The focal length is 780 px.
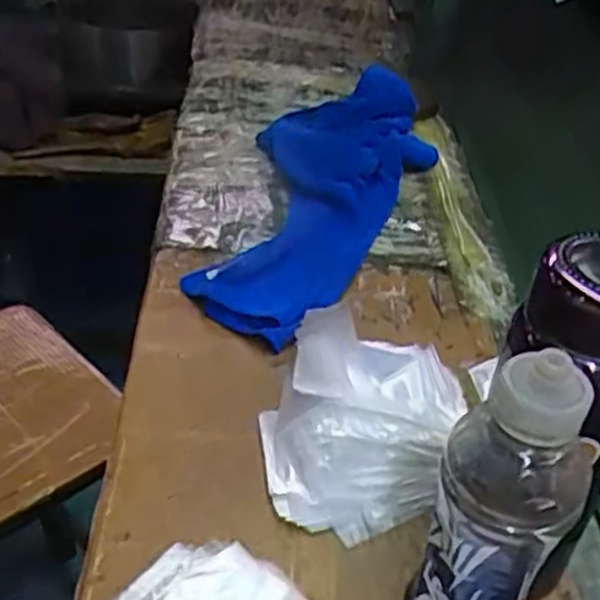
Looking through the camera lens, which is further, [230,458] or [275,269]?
[275,269]

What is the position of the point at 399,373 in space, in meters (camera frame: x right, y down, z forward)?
(0.071, 0.053, 0.552)

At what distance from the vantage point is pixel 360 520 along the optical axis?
52.8 centimetres

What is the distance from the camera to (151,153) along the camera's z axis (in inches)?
49.71

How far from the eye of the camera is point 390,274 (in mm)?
760

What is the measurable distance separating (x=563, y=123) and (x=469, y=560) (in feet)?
3.313

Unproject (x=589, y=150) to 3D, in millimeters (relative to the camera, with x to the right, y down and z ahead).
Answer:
(480, -248, 1284)

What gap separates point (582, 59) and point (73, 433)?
0.880 m

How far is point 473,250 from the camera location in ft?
2.579

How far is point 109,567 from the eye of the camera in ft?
1.619

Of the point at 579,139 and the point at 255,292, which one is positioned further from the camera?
the point at 579,139

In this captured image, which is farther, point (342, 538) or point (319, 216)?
point (319, 216)

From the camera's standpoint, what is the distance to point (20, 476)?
0.760 metres

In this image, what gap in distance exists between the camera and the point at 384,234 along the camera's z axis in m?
0.807

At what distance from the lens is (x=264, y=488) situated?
1.763 ft

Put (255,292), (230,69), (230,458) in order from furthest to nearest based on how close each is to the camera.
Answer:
1. (230,69)
2. (255,292)
3. (230,458)

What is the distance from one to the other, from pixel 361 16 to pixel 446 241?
2.512ft

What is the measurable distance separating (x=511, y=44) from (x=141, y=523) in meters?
0.845

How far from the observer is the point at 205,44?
1.206 m

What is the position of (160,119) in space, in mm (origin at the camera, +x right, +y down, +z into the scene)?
(-236, -304, 1328)

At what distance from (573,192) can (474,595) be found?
1071 mm

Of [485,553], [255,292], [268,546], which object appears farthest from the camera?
[255,292]

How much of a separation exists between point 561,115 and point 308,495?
3.007 ft
